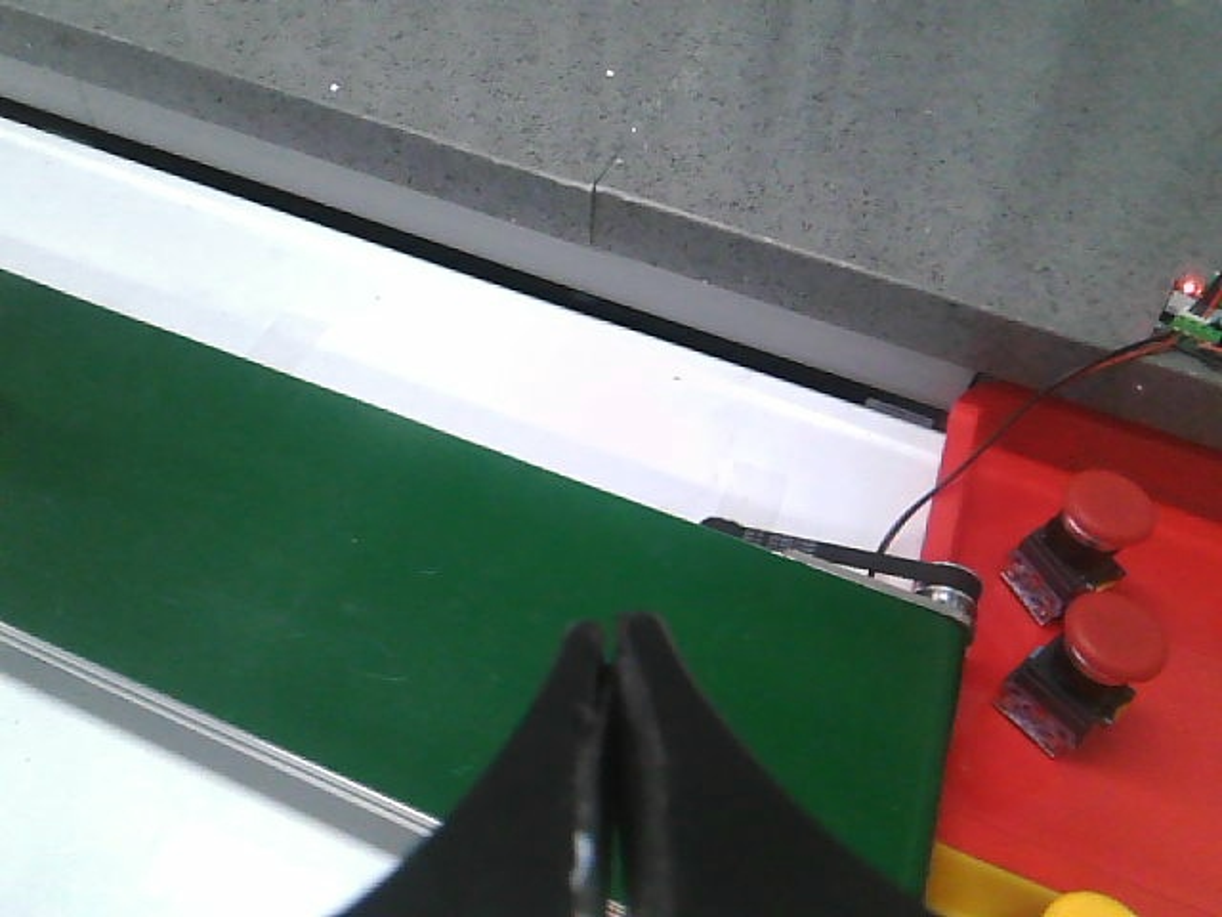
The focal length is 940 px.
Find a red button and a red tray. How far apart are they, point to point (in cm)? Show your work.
Red button: pixel (1114, 639), depth ≈ 36.1 cm
Red tray: pixel (1117, 820), depth ≈ 39.2 cm
Gap across the image ≈ 8.4 cm
Depth gap = 39.2 - 36.1 = 3.1 cm
Distance = √(gap across the image² + depth gap²) = √(8.4² + 3.1²) = 9.0 cm
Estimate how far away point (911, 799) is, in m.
0.326
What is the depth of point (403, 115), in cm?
52.2
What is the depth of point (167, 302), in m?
0.552
